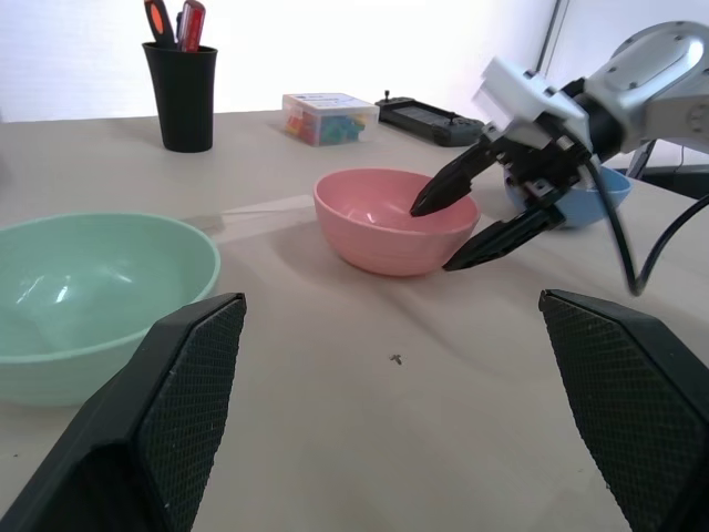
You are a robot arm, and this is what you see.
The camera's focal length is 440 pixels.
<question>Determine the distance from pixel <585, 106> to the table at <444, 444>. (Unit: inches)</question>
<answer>About 9.4in apart.</answer>
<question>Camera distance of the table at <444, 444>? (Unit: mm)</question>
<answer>Roughly 213mm.</answer>
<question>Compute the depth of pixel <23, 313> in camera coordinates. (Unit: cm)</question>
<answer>25.3cm.</answer>
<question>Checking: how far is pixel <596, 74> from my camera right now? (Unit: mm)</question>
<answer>About 301mm.</answer>
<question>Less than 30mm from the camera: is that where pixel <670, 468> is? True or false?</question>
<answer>false</answer>
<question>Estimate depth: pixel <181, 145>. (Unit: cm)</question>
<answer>It's 56.3cm away.</answer>
